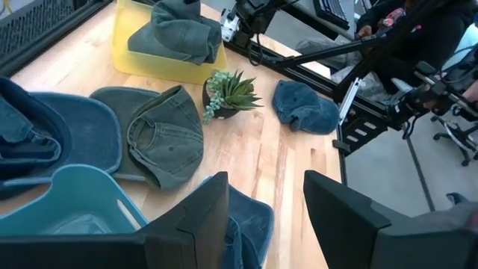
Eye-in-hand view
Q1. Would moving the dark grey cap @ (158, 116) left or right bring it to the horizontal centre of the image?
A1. right

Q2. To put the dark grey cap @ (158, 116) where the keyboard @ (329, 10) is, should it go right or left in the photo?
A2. right

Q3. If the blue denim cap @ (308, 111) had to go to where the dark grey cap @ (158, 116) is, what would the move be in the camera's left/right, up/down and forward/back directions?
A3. left 33.0 cm, then down 2.8 cm, then back 17.5 cm

